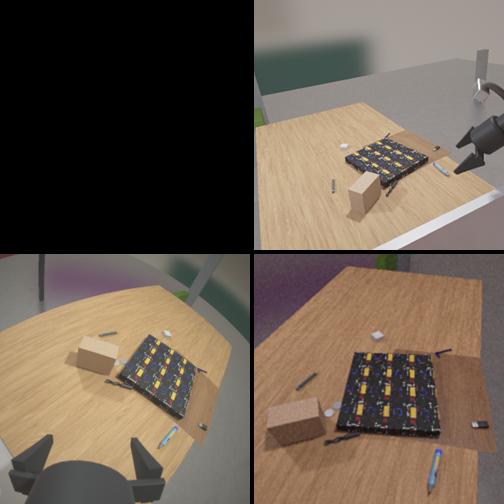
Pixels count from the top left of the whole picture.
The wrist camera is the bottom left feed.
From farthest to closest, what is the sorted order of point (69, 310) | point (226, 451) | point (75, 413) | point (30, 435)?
point (226, 451), point (69, 310), point (75, 413), point (30, 435)

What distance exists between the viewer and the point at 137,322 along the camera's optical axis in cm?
68.3

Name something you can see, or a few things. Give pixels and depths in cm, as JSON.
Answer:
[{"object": "block", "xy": [166, 334], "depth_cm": 68.2}, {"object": "box", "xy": [97, 355], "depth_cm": 41.1}, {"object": "marker", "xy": [168, 437], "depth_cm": 41.4}, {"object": "plug", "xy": [203, 426], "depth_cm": 48.5}, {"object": "coin", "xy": [123, 361], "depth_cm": 52.3}, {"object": "pencil", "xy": [108, 334], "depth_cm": 56.7}]

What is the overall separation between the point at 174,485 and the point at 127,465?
0.955 metres

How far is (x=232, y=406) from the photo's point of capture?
173.9cm

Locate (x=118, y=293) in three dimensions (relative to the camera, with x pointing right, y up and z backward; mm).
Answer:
(-25, 467, -798)

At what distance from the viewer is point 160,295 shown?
38.57 inches

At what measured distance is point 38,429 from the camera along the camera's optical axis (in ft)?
1.060

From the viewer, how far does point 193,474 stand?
1.091 metres

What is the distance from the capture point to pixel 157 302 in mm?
888

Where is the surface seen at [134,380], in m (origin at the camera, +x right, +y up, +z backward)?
(0.029, -0.004, -0.464)

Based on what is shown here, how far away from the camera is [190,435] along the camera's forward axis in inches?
18.02

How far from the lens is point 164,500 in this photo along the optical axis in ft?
2.981

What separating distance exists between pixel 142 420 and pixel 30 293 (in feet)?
7.174

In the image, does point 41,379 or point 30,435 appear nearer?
point 30,435

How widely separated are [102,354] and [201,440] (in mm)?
406

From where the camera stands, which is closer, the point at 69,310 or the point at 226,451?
the point at 69,310

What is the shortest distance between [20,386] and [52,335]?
21.5cm
